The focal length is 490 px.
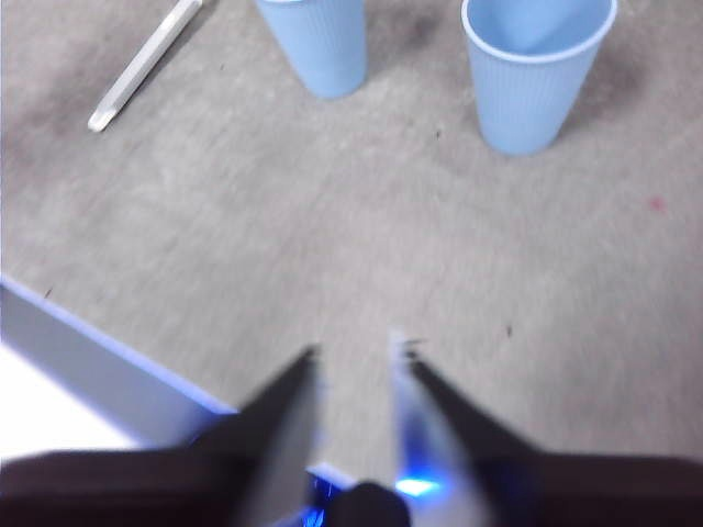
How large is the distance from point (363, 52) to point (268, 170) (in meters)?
0.120

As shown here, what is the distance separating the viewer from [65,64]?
19.55 inches

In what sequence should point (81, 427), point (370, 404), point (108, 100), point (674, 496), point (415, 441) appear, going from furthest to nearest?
1. point (108, 100)
2. point (81, 427)
3. point (370, 404)
4. point (415, 441)
5. point (674, 496)

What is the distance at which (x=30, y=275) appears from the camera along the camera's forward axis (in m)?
0.404

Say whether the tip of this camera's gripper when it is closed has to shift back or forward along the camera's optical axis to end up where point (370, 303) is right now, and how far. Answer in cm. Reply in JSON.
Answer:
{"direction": "forward", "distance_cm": 20.8}

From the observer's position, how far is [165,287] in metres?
0.377

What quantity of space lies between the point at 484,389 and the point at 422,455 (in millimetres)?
219

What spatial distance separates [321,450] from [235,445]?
247 millimetres

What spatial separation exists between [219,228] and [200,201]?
3.3cm

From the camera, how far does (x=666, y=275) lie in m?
0.314

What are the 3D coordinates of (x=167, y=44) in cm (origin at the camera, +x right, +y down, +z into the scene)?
(-18.5, -20.9, 47.8)

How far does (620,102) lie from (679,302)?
0.154 meters

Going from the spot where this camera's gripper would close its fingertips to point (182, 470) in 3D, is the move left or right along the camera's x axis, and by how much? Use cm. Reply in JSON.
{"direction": "left", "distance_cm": 1.9}

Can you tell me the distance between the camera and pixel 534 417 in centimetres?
29.6

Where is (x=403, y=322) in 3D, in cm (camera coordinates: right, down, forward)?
(2.9, 4.1, 33.3)

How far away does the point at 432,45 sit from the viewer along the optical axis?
42.0 centimetres

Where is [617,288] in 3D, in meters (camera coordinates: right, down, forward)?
(0.163, 0.017, 0.316)

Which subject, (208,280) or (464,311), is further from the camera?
(208,280)

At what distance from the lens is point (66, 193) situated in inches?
16.94

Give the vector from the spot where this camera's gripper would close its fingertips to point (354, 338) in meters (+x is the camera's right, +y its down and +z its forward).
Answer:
(-0.004, 0.026, 0.201)

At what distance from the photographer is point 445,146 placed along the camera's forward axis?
0.380 metres

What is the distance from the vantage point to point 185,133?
0.433 meters

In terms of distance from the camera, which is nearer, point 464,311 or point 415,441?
point 415,441

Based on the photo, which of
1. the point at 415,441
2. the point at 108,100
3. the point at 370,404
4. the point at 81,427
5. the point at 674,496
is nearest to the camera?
the point at 674,496

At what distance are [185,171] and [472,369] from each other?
0.281 meters

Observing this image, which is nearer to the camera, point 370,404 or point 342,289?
point 370,404

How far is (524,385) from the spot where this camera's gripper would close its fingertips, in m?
0.204
